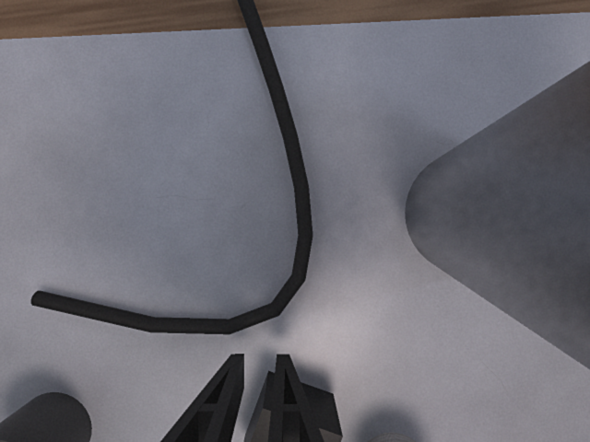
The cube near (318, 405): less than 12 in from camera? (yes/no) Yes
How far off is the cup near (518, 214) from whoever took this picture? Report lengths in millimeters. 56 mm
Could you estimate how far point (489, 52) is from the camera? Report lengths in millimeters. 137 mm
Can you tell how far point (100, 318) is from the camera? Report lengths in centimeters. 13.3 cm
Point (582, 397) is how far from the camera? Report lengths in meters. 0.141 m
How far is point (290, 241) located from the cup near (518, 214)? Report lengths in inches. 3.6 in
